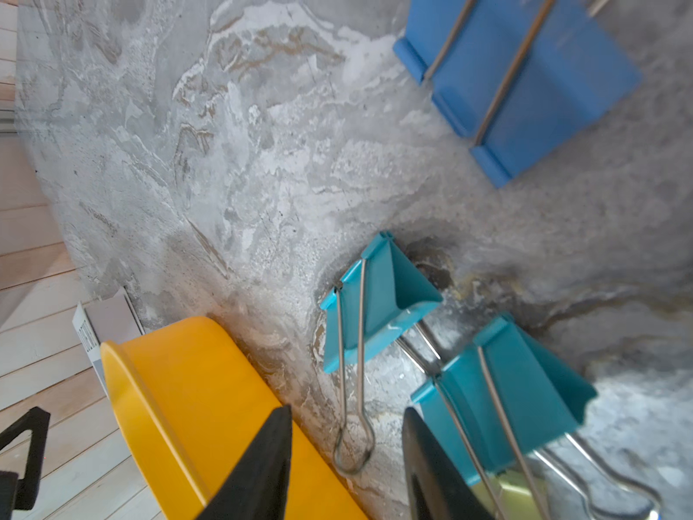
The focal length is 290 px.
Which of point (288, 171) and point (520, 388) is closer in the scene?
point (520, 388)

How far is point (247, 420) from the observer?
17.6 centimetres

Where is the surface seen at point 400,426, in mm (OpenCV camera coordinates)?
(26, 75, 142)

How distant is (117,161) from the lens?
256 mm

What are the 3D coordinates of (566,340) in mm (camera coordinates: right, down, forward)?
(67, 23, 88)

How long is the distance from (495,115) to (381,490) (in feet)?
0.596

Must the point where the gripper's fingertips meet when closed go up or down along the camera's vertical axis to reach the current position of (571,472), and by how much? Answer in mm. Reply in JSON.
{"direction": "down", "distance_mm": 17}

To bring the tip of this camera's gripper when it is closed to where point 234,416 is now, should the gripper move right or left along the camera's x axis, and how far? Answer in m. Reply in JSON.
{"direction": "left", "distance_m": 0.067}

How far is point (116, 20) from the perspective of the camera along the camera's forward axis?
0.615 feet

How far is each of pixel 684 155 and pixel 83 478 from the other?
89.3 cm

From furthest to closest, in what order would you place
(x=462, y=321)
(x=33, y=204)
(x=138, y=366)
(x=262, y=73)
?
(x=33, y=204)
(x=138, y=366)
(x=262, y=73)
(x=462, y=321)

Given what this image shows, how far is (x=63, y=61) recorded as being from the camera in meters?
0.266

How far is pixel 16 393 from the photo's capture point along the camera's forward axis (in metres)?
0.521

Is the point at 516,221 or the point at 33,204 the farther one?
the point at 33,204

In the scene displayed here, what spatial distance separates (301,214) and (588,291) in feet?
0.363

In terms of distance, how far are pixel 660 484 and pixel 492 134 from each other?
105 millimetres

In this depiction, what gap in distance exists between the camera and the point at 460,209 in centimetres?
9.5

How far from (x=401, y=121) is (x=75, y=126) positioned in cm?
36.5

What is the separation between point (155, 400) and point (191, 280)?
98 millimetres

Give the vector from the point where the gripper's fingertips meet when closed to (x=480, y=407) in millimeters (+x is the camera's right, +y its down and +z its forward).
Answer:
(44, -4, 0)

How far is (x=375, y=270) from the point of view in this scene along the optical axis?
111mm

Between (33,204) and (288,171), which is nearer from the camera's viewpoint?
(288,171)

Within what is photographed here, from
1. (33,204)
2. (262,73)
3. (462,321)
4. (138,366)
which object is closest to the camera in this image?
(462,321)

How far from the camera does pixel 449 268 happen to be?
103mm

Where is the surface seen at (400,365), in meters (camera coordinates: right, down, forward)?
(0.024, 0.044, 0.130)

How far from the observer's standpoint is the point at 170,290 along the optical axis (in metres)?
0.269

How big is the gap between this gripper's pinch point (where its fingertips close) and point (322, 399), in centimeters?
8.5
